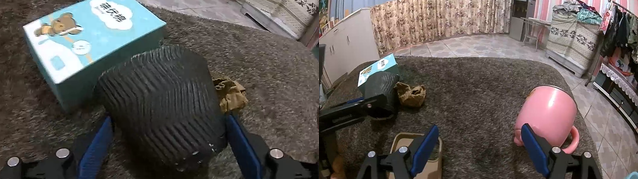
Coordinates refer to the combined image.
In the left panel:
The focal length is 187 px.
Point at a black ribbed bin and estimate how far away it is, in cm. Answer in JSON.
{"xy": [166, 107], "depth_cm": 9.5}
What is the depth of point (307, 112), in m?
0.207
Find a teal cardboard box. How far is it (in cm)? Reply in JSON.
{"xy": [90, 38], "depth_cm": 12.4}
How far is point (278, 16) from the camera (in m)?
1.629
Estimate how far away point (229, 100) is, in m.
0.145
